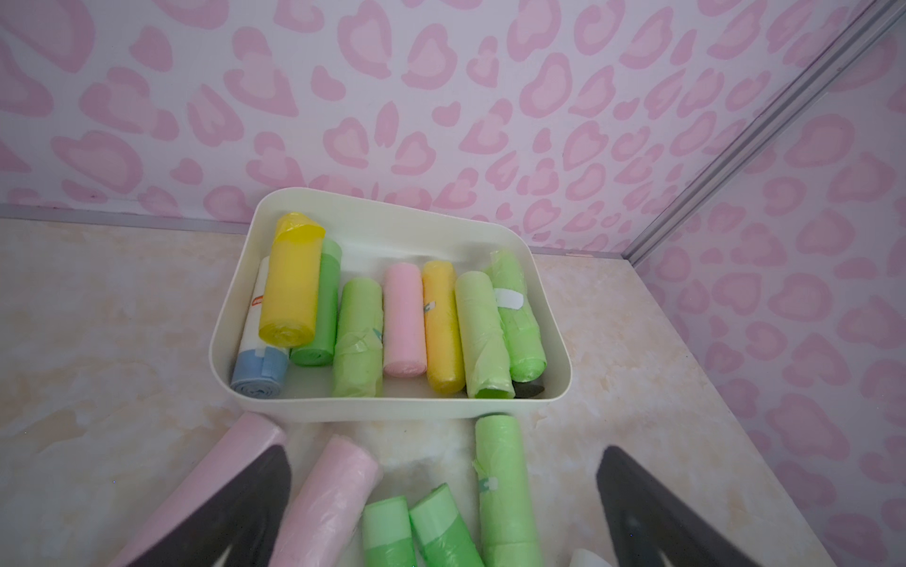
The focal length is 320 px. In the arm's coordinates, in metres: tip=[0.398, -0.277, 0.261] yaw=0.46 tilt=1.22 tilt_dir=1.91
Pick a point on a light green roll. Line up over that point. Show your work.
Light green roll: at (511, 546)
Where the gripper would land: (352, 539)
Offset right in the picture ≈ 0.131 m
Offset up in the picture ≈ -0.001 m
Picture right, in the arm's axes = (cos(yaw), sin(yaw)) = (cos(0.46), sin(0.46)) = (0.896, 0.444)
Picture up, in the arm's axes = (-sin(yaw), cos(yaw)) = (-0.444, 0.896)
Move = offset right × picture right + offset up × picture up = 0.131 × (0.896, 0.444) + (-0.001) × (-0.444, 0.896) = (0.118, 0.057) m
Target = tip + move = (0.398, -0.277) + (0.118, 0.057) = (0.516, -0.220) m
Distance to move = √(0.118² + 0.057²) = 0.131 m
Lined up before moving (within 0.02 m)? 0.131 ≥ 0.02, so no
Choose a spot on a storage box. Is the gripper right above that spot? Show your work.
Storage box: at (382, 233)
Where the gripper would land: (352, 539)
Offset right in the picture ≈ -0.021 m (measured parallel to the ground, though from here the point appears right of the landing spot)
Offset up in the picture ≈ 0.327 m
Picture right, in the arm's axes = (cos(yaw), sin(yaw)) = (cos(0.46), sin(0.46)) = (0.896, 0.444)
Picture up, in the arm's axes = (-sin(yaw), cos(yaw)) = (-0.444, 0.896)
Move = offset right × picture right + offset up × picture up = -0.021 × (0.896, 0.444) + 0.327 × (-0.444, 0.896) = (-0.164, 0.284) m
Target = tip + move = (0.398, -0.277) + (-0.164, 0.284) = (0.234, 0.007) m
Distance to move = √((-0.164)² + 0.284²) = 0.328 m
Lined up (within 0.02 m)? 0.328 ≥ 0.02, so no
